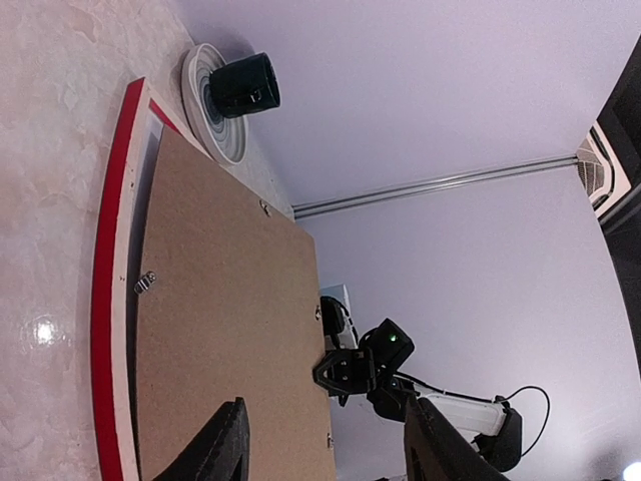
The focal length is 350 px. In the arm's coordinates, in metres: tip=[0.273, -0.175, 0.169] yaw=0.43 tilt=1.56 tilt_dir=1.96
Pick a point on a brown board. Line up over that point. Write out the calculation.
Brown board: pixel (230, 330)
Spot straight below the gripper: (9, 413)
Gap right in the picture ~ 0.105 m
Gap up in the picture ~ 0.175 m
Picture right, in the arm's axes = (cos(yaw), sin(yaw)) = (cos(0.43), sin(0.43)) = (0.909, 0.417)
Picture up, in the arm's axes = (-sin(yaw), cos(yaw)) = (-0.417, 0.909)
Move = gap right * picture right + gap up * picture up = 0.105 * (0.909, 0.417) + 0.175 * (-0.417, 0.909) = (0.022, 0.203) m
Goal = tip + move = (0.273, -0.175) + (0.022, 0.203) = (0.295, 0.028) m
Distance to move = sqrt(0.022**2 + 0.203**2) = 0.204 m
Lined up to begin with (within 0.02 m)? 0.204 >= 0.02, so no
